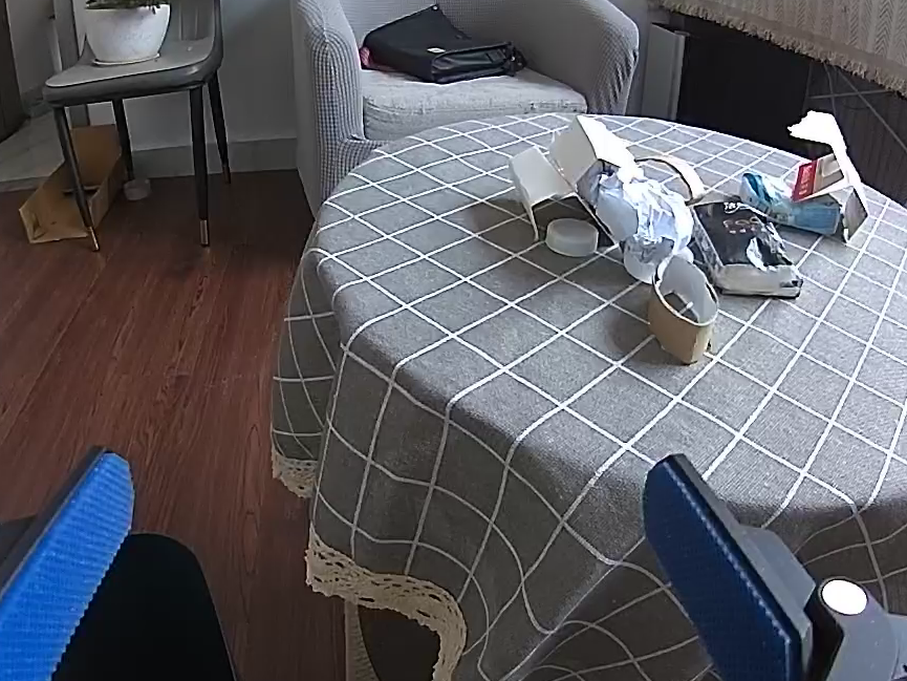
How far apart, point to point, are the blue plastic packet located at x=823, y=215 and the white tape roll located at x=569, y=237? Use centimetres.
About 20.2cm.

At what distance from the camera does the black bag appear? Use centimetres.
About 145.1cm.

